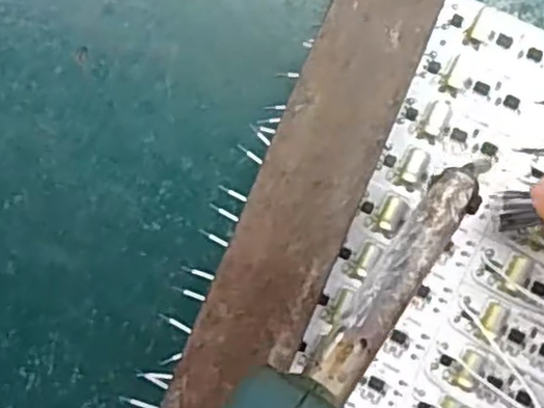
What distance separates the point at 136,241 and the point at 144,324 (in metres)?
0.030

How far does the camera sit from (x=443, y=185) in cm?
20.8

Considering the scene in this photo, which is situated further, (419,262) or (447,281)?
(447,281)

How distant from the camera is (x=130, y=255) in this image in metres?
0.259

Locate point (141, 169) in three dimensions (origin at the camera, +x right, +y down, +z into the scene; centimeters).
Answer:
(-4.7, -1.3, 25.5)

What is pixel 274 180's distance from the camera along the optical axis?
238mm

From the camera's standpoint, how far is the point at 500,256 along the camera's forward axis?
0.830ft

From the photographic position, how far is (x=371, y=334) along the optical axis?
0.179 m

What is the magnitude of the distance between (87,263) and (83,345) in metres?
0.030

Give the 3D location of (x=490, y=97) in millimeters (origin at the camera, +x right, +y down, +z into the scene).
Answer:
(75, -37, 250)

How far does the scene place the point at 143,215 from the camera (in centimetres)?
25.7

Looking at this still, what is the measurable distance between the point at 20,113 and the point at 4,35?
2.9 cm

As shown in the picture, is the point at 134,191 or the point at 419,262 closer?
the point at 419,262

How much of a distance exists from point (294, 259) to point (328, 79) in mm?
60

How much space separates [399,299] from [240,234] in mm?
71

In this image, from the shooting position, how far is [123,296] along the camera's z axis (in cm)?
25.9

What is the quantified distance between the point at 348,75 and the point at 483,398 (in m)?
0.121

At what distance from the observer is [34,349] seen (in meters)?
0.262

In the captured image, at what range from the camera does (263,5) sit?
0.816 ft

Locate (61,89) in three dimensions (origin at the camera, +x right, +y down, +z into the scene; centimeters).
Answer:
(-7.7, -4.2, 25.3)
